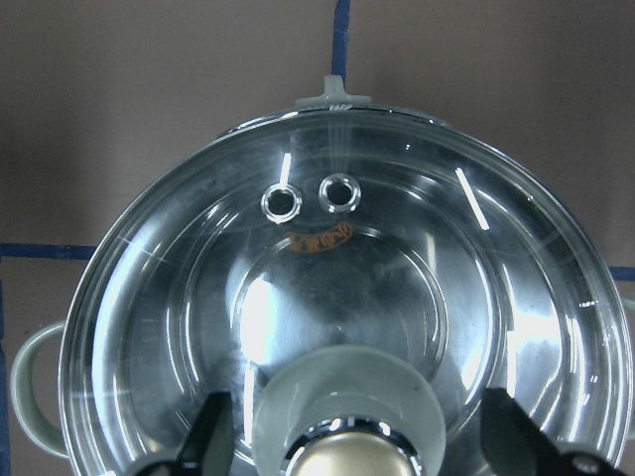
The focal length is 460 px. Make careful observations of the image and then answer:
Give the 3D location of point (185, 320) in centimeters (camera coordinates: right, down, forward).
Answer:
(-6.9, 4.2, 23.6)

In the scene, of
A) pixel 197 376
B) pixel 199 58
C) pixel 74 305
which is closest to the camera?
pixel 74 305

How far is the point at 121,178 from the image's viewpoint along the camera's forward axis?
0.321 metres

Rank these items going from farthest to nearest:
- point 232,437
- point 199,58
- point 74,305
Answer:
point 199,58, point 74,305, point 232,437

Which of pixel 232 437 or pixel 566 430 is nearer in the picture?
pixel 232 437

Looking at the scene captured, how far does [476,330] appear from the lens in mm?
244

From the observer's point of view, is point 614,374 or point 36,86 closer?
point 614,374

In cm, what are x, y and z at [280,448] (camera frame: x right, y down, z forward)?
(-1.3, 7.1, 15.6)

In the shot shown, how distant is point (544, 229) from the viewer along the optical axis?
0.630 feet

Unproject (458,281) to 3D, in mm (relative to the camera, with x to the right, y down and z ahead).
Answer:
(73, 23, 241)

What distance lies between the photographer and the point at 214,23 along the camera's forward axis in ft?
1.011

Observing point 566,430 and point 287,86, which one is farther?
point 287,86

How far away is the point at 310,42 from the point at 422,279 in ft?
0.576

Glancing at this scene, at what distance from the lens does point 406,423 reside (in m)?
0.150

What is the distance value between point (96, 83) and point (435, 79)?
0.230m

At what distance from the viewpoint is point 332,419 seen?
5.51 inches

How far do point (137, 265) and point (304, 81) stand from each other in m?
0.177

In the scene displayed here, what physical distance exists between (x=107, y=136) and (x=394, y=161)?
216 mm

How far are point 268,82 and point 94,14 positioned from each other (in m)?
0.124

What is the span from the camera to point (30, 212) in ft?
1.064

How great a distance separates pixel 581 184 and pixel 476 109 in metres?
0.091

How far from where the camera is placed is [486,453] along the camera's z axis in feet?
0.472

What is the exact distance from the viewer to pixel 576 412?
0.204 m
